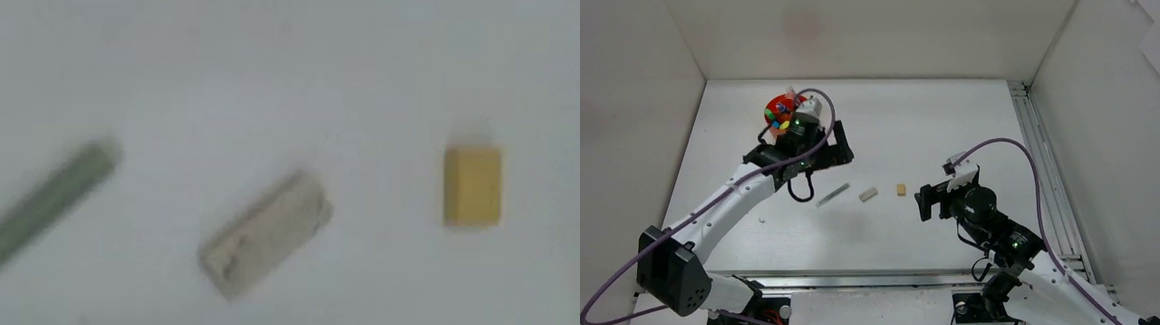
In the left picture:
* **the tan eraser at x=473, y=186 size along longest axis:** 1.6 inches
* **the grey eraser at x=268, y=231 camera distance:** 13.3 inches
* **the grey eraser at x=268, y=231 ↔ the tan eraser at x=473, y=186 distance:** 3.8 inches
